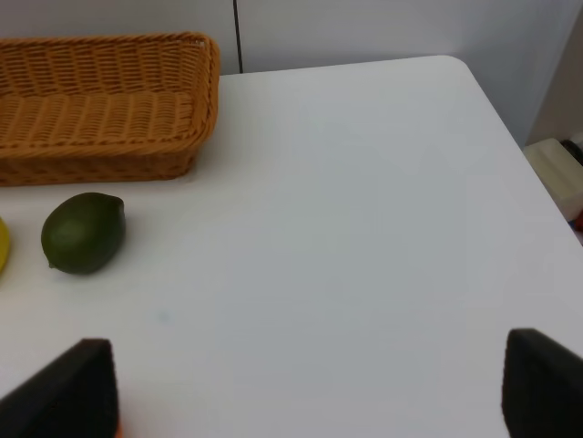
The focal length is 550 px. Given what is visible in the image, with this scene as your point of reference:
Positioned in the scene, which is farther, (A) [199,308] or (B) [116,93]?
(B) [116,93]

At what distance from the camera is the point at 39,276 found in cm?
47.1

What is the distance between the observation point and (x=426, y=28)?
678 millimetres

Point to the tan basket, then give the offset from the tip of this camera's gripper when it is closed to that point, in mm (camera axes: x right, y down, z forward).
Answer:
(100, 104), offset (-222, -166, 516)

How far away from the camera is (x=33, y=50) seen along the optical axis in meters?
0.61

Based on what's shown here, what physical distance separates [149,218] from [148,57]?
21.0cm

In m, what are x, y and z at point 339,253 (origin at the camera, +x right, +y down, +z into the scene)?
(0.043, 0.027, 0.480)

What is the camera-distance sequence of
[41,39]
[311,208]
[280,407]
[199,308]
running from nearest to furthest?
1. [280,407]
2. [199,308]
3. [311,208]
4. [41,39]

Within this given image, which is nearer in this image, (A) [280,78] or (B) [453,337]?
(B) [453,337]

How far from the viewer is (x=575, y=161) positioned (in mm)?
1064

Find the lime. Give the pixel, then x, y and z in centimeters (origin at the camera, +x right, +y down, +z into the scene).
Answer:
(84, 233), at (-16.5, 0.8, 44.4)

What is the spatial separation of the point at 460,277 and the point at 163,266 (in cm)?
25.2

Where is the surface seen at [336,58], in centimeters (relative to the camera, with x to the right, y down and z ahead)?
(6.0, -20.9, 70.3)

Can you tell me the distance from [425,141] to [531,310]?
0.22 meters

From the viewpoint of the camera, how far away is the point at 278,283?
459 mm

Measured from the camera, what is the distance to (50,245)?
17.32 inches

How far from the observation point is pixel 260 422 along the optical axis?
37.9 cm

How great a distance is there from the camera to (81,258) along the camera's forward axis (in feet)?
1.46

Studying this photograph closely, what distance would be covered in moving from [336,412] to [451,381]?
8.6cm
